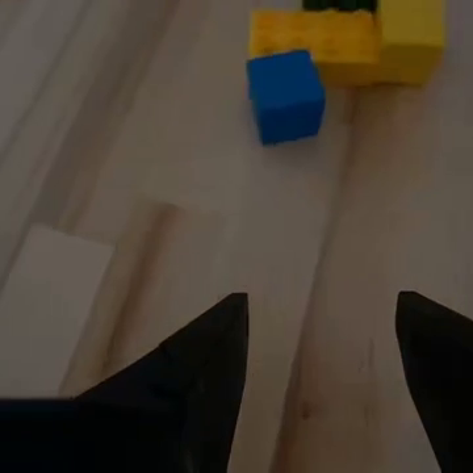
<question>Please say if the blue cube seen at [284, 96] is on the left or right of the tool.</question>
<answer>left</answer>
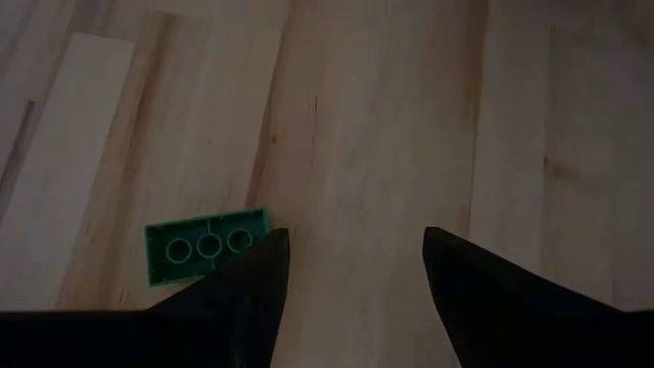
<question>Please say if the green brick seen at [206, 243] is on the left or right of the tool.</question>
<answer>left</answer>
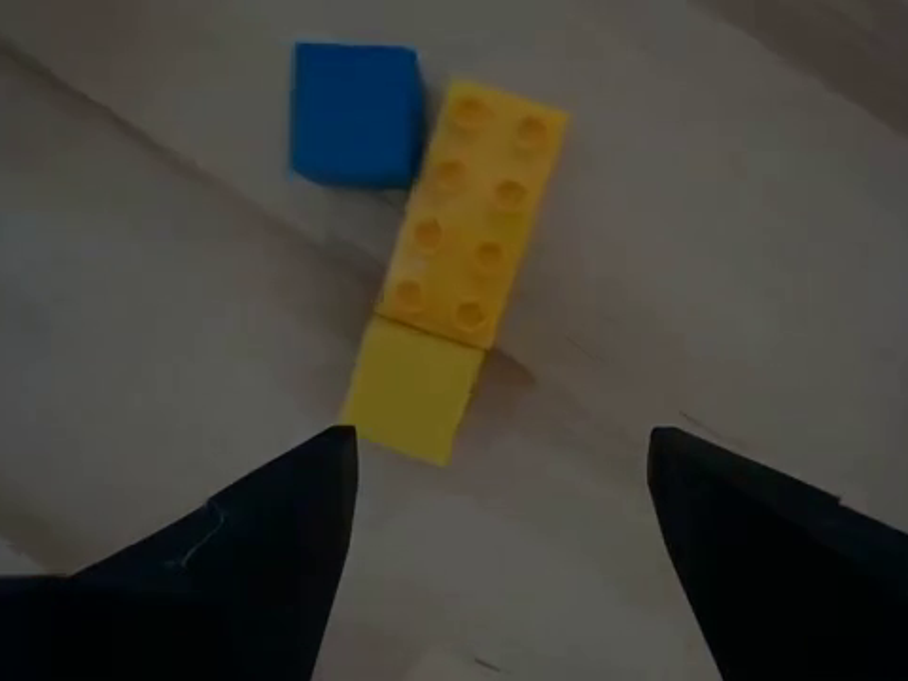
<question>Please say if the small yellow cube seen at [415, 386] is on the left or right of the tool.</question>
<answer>left</answer>
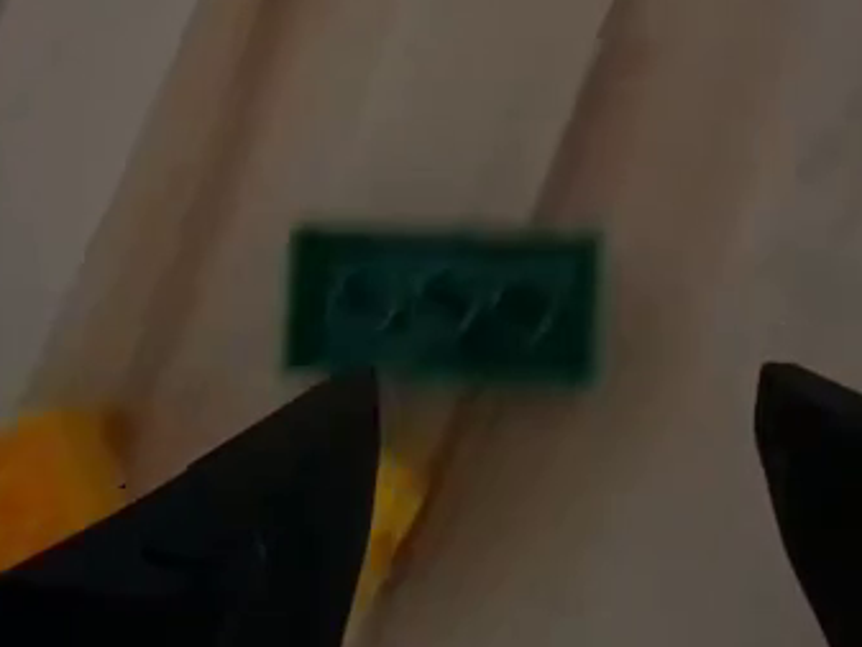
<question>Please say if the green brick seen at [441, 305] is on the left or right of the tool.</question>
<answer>left</answer>
